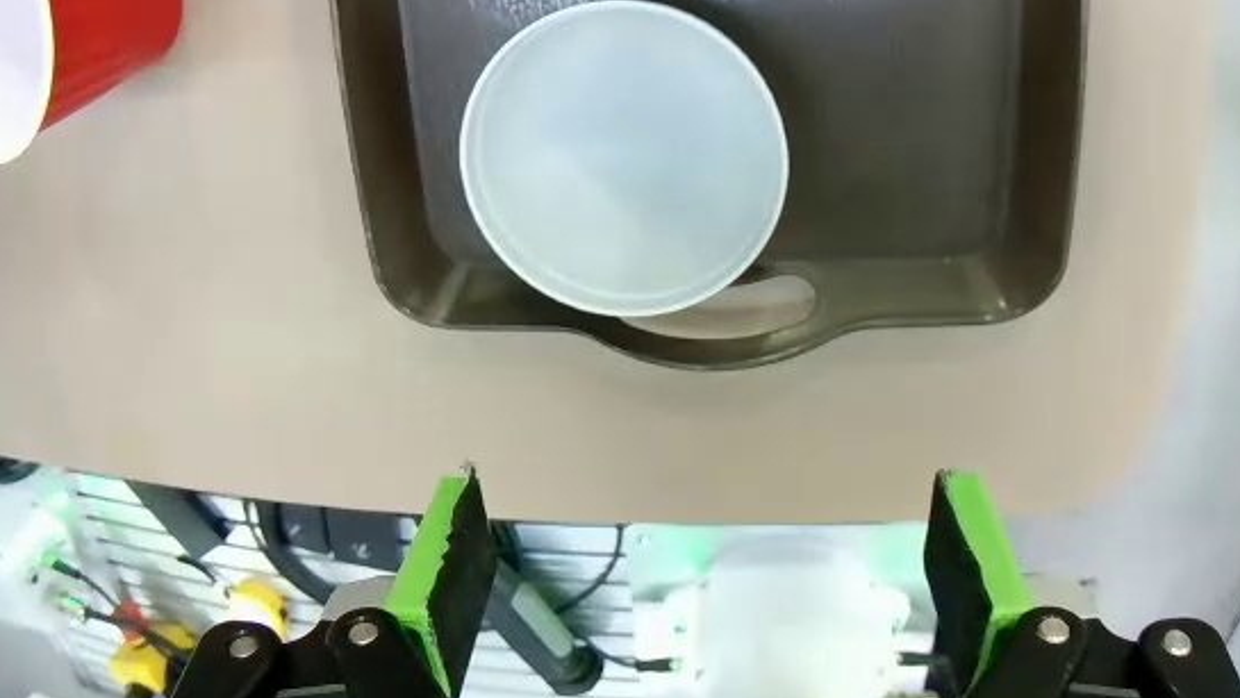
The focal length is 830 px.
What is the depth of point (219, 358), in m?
0.387
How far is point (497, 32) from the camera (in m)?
0.313
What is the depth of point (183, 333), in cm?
38.3
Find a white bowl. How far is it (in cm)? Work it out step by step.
Pixel: (624, 146)
Opposite edges: (553, 16), (696, 303)
Span in the image = sqrt((696 - 553)^2 + (303 - 16)^2) = 321 px
Physical span: about 11.3 cm
Depth = focal length * physical span / span in the image = 830 * 11.3 / 321 = 29.2 cm
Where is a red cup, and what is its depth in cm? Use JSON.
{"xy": [67, 10], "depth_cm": 22.8}
